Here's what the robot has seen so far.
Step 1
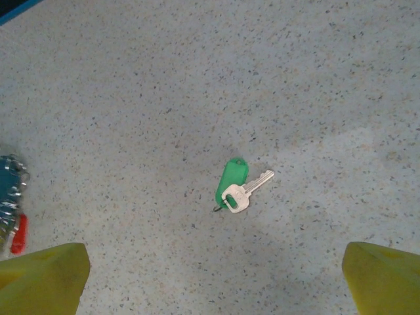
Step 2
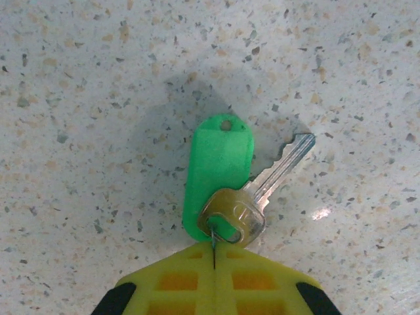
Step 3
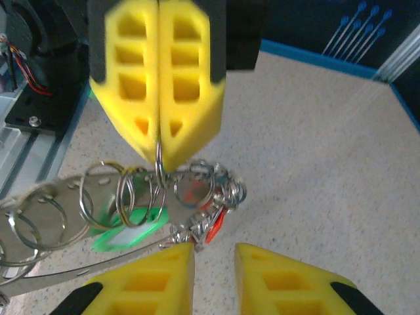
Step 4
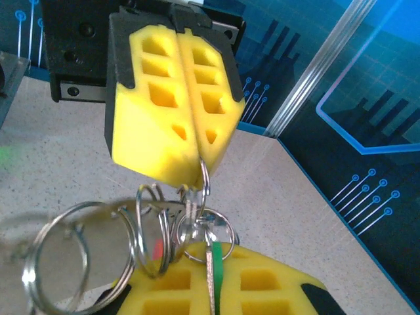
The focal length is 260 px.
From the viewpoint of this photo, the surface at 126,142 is 9.2 cm away.
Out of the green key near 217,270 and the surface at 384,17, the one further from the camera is the surface at 384,17.
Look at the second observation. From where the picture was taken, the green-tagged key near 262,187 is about 9.6 cm away.
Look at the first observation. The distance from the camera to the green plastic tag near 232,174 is 24.3 cm.
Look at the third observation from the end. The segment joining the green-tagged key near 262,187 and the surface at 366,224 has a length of 4.5 cm.
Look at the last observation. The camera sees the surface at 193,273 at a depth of 6.9 cm.
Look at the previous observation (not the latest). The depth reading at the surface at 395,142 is 54.9 cm.
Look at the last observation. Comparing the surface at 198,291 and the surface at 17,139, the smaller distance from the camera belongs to the surface at 198,291.
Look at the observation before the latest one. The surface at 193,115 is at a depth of 9.6 cm.
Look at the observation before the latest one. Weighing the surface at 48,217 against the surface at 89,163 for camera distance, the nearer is the surface at 48,217.
